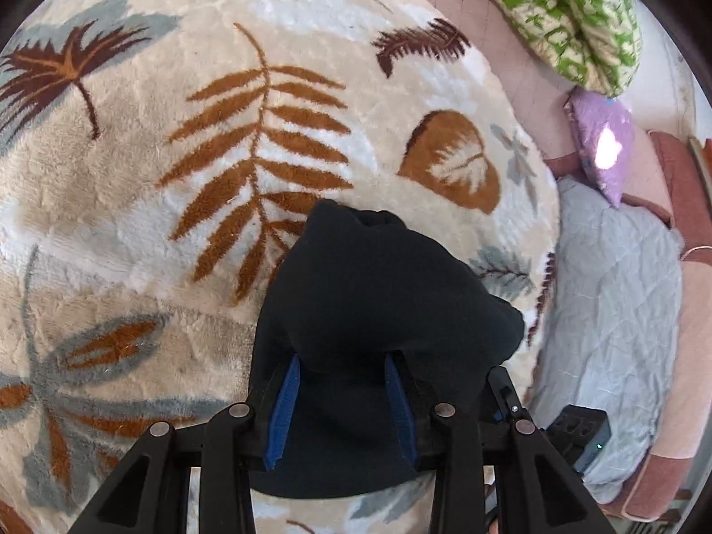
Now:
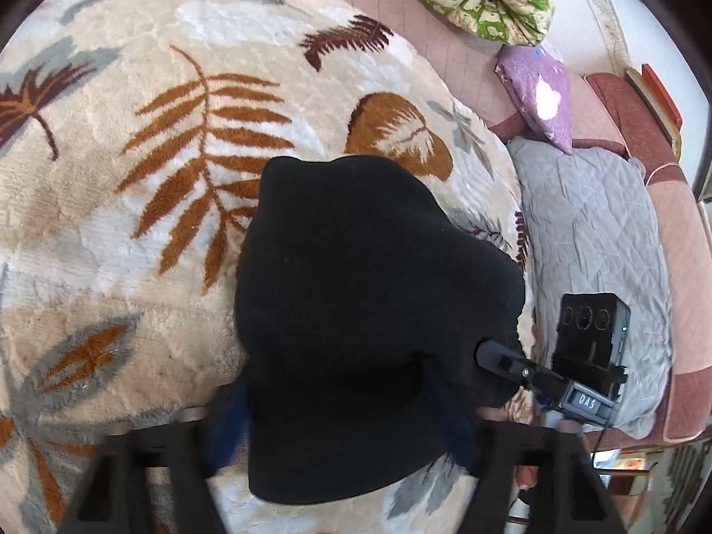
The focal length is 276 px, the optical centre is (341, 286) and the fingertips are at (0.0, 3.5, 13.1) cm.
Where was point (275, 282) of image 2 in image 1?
[305, 310]
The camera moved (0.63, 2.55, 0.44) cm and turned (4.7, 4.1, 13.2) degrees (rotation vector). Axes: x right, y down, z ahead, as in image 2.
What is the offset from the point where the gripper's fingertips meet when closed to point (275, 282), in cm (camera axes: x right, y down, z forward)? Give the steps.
Same point in image 1: (305, 310)
Lens distortion: small
With the camera's turn undone = (305, 310) rotated by (-4.7, -4.1, -13.2) degrees = (294, 343)
Shift in y = 343 - 282 = 61 px
Pixels from centre = 343 - 286 = 57 px
Depth = (focal length * move down - pixels from centre * move ahead) / shift = (276 * 2.55 - 57 * 0.44) / 61 = (703.8 - 25.08) / 61 = 678.72 / 61 = 11.1 cm
Right of the camera = (x - centre x) * depth / focal length = (275 - 341) * 11.1 / 276 = -2.7 cm
Down from the camera = (y - centre y) * depth / focal length = (282 - 286) * 11.1 / 276 = -0.2 cm
From the fingertips = (right, down, depth) - fingertips = (-2.7, -0.2, 11.1) - (0.0, 3.5, 13.1) = (-2.7, -3.7, -2.0) cm
If I closed now, would that point be between the fingertips? no
